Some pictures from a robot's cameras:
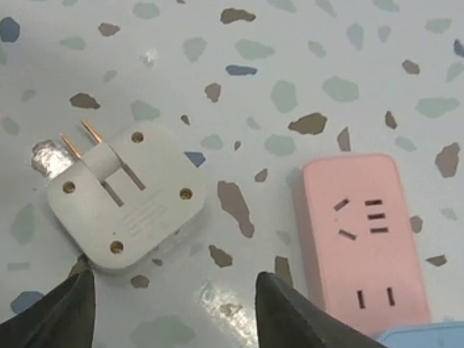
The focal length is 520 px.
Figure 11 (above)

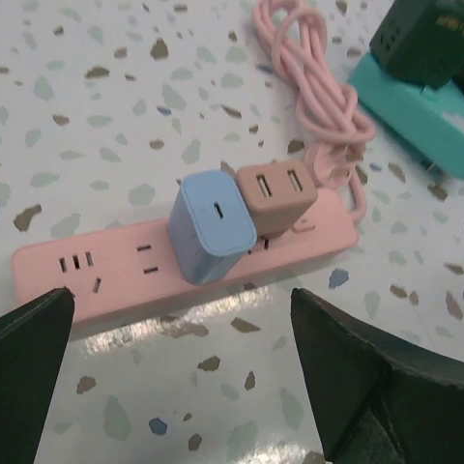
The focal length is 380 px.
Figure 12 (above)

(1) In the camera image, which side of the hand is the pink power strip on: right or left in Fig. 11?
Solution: right
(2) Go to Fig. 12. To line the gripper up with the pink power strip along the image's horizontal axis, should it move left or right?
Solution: left
